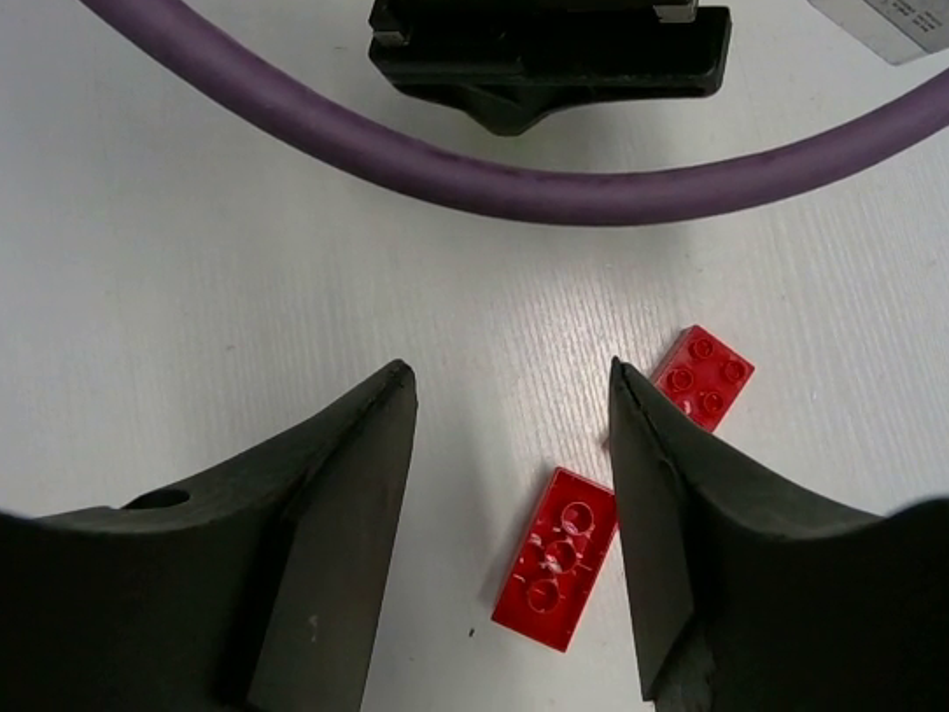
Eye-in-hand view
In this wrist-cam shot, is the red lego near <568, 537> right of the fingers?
yes

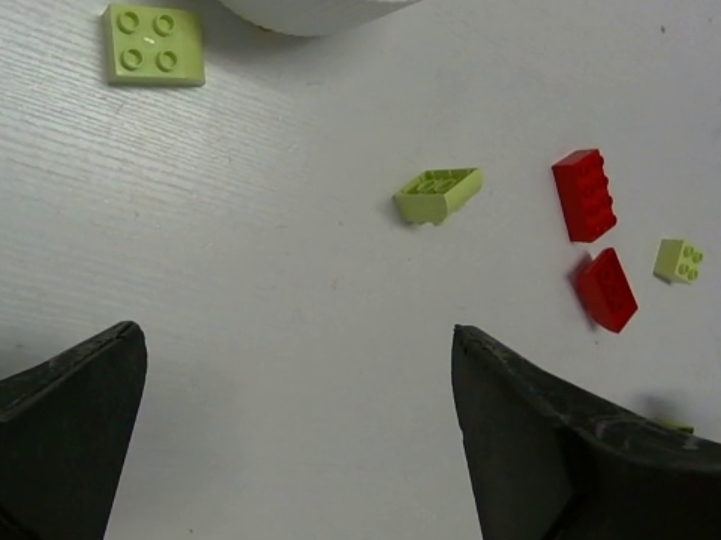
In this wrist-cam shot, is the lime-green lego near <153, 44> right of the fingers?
no

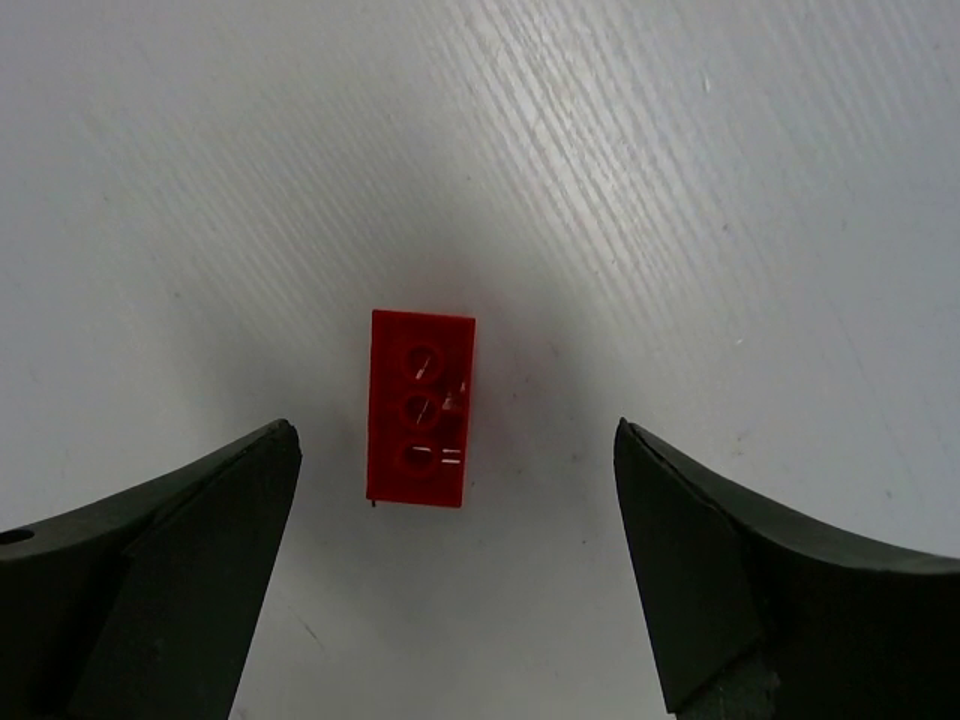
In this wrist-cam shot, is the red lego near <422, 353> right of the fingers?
no

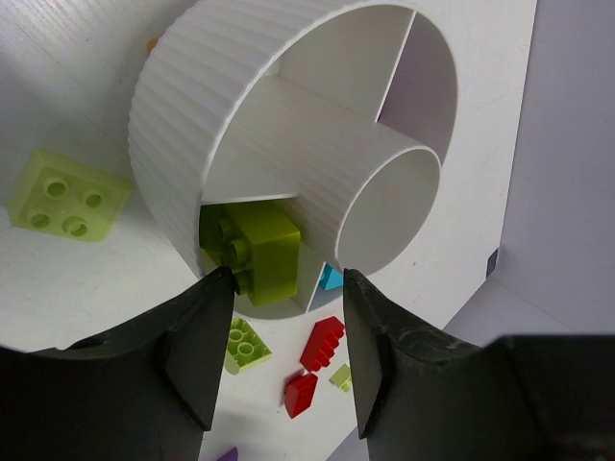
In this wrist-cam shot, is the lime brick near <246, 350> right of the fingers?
no

